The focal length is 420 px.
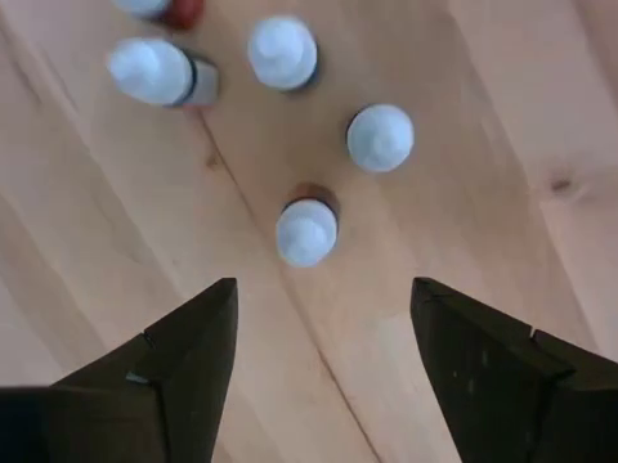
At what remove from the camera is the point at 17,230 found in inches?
6.59

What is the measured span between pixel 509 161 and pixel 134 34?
0.444 feet

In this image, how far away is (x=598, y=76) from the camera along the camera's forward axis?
0.133 m

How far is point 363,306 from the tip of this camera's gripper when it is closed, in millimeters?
55

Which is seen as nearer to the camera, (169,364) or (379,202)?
(169,364)

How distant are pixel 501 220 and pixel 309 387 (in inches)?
3.90

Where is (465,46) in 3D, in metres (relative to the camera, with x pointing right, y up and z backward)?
(0.050, 0.059, -0.134)

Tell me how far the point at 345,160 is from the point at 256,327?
7.5cm

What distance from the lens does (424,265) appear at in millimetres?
155

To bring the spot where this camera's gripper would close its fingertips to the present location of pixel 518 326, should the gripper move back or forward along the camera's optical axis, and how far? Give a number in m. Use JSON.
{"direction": "back", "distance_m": 0.028}

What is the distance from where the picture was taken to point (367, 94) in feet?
0.462

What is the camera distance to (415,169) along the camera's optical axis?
146 millimetres

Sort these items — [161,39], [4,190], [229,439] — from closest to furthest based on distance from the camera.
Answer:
1. [161,39]
2. [4,190]
3. [229,439]

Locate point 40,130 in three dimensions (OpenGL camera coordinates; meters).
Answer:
(-0.102, 0.039, -0.155)

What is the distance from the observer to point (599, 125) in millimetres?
136

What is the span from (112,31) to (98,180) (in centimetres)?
5.4

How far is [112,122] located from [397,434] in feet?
0.550

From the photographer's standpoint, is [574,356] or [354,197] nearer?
[574,356]

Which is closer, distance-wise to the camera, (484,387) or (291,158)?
(484,387)

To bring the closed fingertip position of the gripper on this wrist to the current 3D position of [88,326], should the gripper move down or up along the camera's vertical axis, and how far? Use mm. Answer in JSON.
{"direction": "down", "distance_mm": 22}

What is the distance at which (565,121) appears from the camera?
137 millimetres

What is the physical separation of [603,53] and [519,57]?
0.080 ft

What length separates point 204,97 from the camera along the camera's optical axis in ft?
0.443

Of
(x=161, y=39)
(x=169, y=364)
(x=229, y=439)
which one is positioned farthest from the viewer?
(x=229, y=439)

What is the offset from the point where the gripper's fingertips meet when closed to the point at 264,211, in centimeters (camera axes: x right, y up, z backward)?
(-2.3, 2.6, -4.6)

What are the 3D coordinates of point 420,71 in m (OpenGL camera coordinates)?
(0.036, 0.052, -0.137)

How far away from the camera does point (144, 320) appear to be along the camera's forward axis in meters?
0.173
